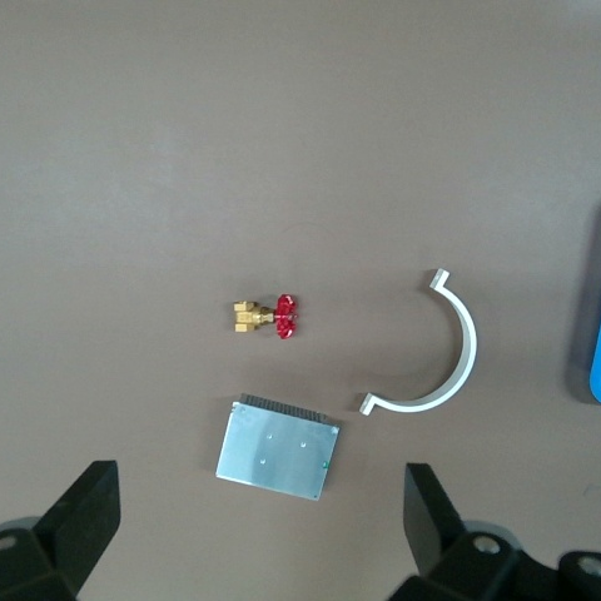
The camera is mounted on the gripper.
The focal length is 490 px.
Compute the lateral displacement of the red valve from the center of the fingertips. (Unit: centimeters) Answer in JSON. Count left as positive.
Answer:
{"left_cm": -0.3}
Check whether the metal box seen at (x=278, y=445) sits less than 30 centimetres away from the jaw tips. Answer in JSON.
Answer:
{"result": false}
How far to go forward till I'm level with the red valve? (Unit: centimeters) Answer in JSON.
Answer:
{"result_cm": 39.1}
